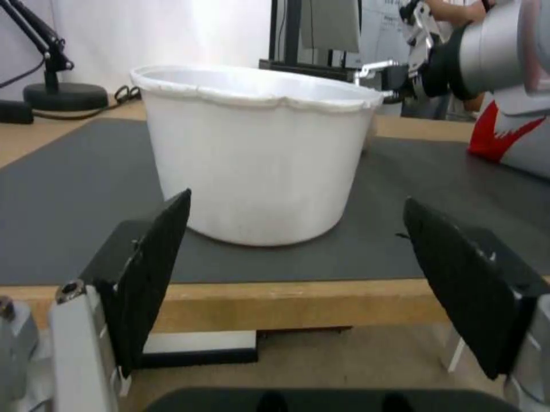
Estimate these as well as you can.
Range to the white bowl at pixel column 251, row 155, in millimeters?
191 mm
Do you think the spot at column 389, row 47 or the spot at column 330, row 155 is closer to the camera?
the spot at column 330, row 155
Find the depth of the spot at column 199, row 153. I need it in millimeters.
199 mm
What depth does the camera see the spot at column 193, row 30 at, in millimeters?
732 mm
How far away from the viewer does the spot at column 7, row 236 sit, in millimeters?
208 mm
Compute the depth of the spot at column 248, row 137 in camera coordinates. I need it in millimeters.
186 mm
Estimate the camera's range to the spot at column 187, row 274. I need it in millimeters.
202 mm
Q: distance between the white bowl at pixel column 251, row 155 and the spot at column 193, row 30, in millimeters?
660 mm
